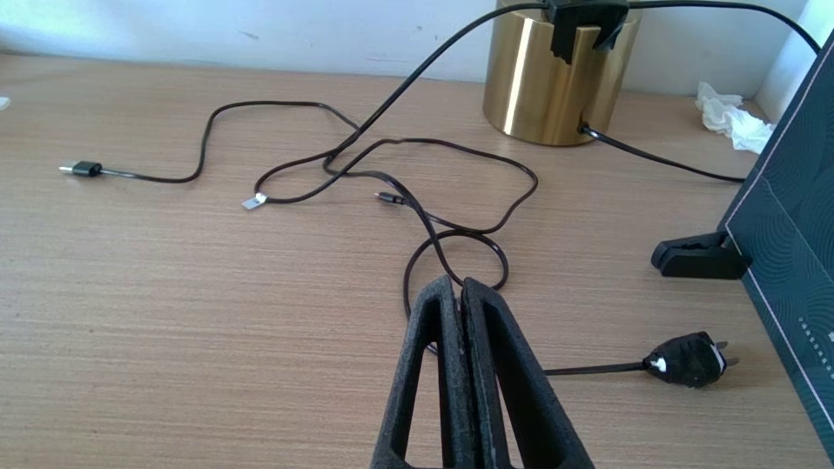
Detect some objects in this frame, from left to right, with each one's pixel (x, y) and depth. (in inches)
gold metal cylinder: [532, 94]; 18.6 in
black power plug: [693, 360]; 12.9 in
black plastic clip: [708, 255]; 15.4 in
crumpled white tissue: [722, 113]; 20.6 in

